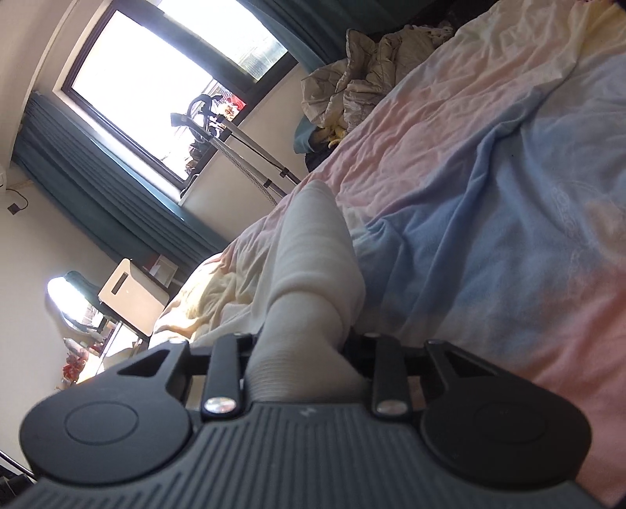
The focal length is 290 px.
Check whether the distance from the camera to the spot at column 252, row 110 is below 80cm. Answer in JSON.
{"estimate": false}
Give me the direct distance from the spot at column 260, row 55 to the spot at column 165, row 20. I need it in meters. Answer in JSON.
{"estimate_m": 0.695}
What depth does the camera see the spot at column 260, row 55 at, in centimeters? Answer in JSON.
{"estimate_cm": 145.0}
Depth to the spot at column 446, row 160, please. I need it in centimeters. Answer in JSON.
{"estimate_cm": 24.3}
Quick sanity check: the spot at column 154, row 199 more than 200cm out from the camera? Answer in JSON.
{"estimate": false}
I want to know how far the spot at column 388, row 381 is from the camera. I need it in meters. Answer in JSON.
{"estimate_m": 0.067}
